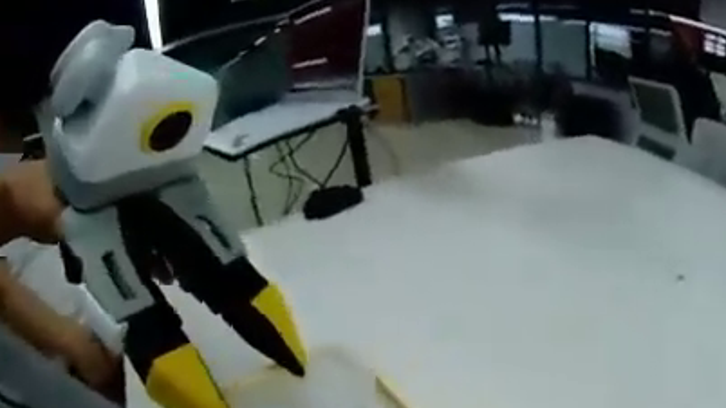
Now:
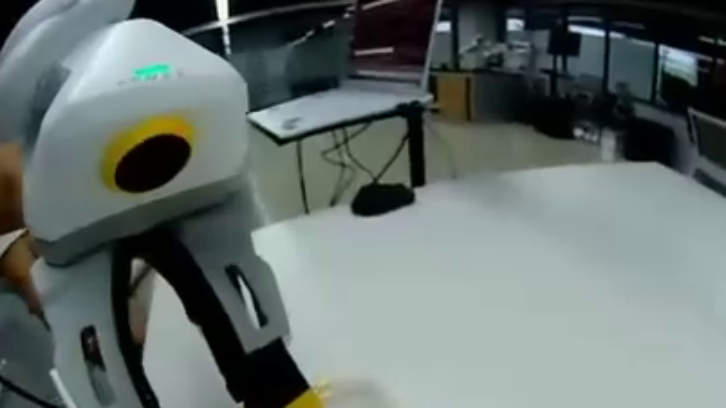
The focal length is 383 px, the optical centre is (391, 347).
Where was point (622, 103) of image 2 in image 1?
[560, 83]
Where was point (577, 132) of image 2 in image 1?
[516, 118]
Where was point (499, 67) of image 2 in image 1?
[433, 63]
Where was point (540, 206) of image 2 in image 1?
[483, 188]
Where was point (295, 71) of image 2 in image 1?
[233, 91]
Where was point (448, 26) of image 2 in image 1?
[379, 29]
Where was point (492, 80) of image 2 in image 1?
[426, 77]
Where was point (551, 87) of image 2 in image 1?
[487, 77]
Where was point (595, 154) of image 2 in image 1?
[535, 137]
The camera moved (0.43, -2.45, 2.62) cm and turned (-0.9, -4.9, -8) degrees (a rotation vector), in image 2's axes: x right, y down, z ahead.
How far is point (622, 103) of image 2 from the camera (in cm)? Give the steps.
Same point in image 1: (560, 83)
Lens distortion: too large to triangulate
Estimated depth ≈ 307.8 cm
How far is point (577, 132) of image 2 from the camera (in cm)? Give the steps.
Same point in image 1: (516, 118)
Lens distortion: too large to triangulate
Estimated depth ≈ 369.3 cm
